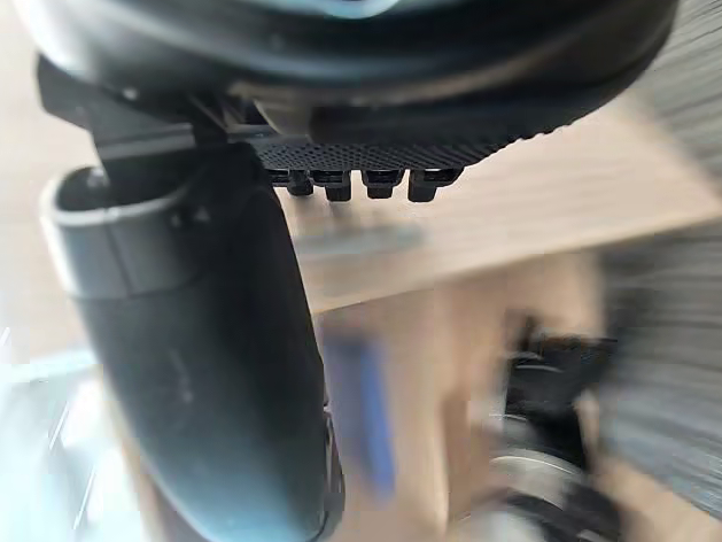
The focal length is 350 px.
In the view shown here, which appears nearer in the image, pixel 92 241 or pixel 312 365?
pixel 92 241

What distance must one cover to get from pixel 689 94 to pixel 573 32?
27.87 inches

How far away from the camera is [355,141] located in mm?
62

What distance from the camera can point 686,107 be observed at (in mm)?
524

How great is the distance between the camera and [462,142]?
66 millimetres

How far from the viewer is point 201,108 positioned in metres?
0.049

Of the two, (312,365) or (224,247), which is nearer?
(224,247)

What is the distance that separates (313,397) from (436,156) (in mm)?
55

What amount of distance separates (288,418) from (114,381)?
0.027 metres

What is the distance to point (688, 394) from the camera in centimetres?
59.1

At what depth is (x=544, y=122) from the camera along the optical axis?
61mm

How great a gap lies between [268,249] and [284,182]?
9.0 cm

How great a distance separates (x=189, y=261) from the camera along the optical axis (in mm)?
45

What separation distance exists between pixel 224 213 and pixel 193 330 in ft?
0.054

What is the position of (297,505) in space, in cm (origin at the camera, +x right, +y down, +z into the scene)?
(-1.2, 4.6, 6.7)

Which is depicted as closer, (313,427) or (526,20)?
(526,20)

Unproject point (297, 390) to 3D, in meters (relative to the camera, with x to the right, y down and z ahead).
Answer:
(-0.012, 0.022, 0.063)

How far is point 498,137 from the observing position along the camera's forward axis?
2.54 inches

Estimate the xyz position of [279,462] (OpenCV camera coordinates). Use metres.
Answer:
(-0.015, 0.034, 0.062)

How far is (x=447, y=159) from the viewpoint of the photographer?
72 millimetres

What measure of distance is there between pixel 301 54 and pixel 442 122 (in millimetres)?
26
